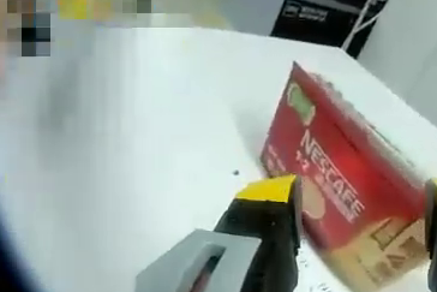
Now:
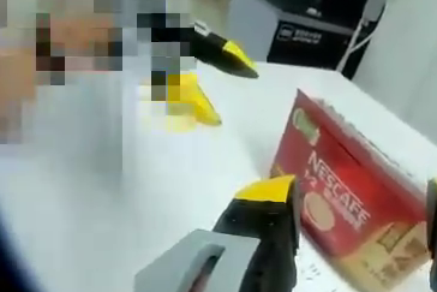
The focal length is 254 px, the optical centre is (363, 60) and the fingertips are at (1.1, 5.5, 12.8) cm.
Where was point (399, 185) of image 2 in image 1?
[397, 174]
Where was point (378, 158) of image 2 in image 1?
[377, 143]
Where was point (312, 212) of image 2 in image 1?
[303, 197]
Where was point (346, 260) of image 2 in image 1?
[337, 253]
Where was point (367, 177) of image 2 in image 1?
[364, 163]
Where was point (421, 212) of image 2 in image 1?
[420, 204]
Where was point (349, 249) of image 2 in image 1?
[341, 242]
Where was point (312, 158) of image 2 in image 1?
[305, 138]
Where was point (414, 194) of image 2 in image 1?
[413, 184]
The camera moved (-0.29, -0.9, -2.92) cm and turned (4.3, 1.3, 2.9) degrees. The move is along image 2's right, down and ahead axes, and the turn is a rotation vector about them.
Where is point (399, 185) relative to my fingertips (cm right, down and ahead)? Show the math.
Match in image 1: (397, 174)
Lens distortion: too large to triangulate
Depth ~ 20.1 cm
Right of the camera ~ 3.1 cm
Down from the camera ~ 10.9 cm
From the fingertips = (right, down, depth) - fingertips = (3.1, 10.9, 20.1) - (1.1, 5.5, 12.8) = (2.0, 5.4, 7.3) cm
Between the fingers? no
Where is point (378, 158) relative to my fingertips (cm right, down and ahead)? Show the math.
Match in image 1: (377, 143)
Lens distortion: small
Corrected for the turn = (377, 143) rotated by (-4.3, -1.3, -2.9) degrees = (376, 164)
Shift in y = 164 - 158 = 6 px, too small to triangulate
Depth ~ 22.3 cm
Right of the camera ~ 1.4 cm
Down from the camera ~ 9.1 cm
From the fingertips = (right, down, depth) - fingertips = (1.4, 9.1, 22.3) - (1.1, 5.5, 12.8) = (0.3, 3.6, 9.5) cm
Between the fingers? no
